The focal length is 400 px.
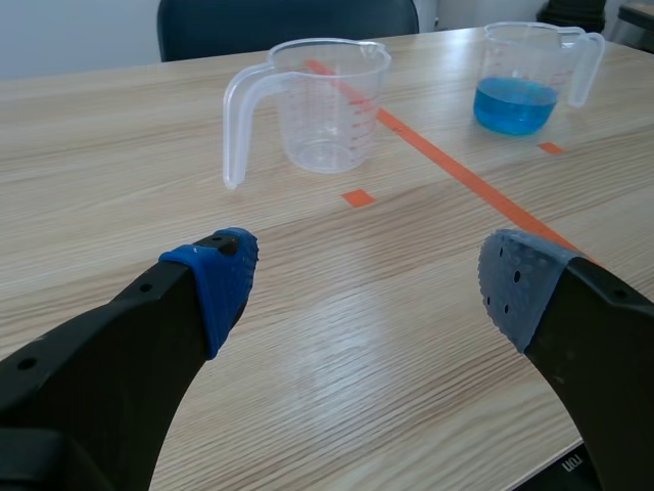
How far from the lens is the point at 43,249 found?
0.27 meters

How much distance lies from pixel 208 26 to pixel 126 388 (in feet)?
2.19

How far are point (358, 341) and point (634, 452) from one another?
0.488ft

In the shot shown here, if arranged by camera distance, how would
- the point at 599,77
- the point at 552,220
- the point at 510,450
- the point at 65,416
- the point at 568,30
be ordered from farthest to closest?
the point at 599,77, the point at 568,30, the point at 552,220, the point at 510,450, the point at 65,416

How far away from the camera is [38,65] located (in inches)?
31.82

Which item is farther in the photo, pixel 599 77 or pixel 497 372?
pixel 599 77

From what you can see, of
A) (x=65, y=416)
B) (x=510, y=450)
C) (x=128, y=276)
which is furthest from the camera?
(x=128, y=276)

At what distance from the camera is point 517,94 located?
0.38 meters

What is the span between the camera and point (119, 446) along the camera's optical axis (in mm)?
74

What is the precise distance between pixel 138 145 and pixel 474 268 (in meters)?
0.32

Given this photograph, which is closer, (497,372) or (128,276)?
(497,372)

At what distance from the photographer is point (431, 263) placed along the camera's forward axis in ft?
0.87

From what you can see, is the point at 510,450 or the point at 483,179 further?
the point at 483,179

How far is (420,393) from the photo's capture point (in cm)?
19.8

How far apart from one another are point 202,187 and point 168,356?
25.8cm

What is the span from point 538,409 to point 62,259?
29.2cm

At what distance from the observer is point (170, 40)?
593mm

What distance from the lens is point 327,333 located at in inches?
8.78

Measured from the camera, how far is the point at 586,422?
9.0 cm

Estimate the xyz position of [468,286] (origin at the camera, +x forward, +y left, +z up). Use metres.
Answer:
(0.251, -0.086, -0.021)

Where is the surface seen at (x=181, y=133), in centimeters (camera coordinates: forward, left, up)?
(39.5, 14.7, 11.8)

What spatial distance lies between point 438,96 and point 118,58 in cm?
73.4

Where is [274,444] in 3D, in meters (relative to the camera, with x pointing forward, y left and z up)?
(0.178, 0.025, -0.085)
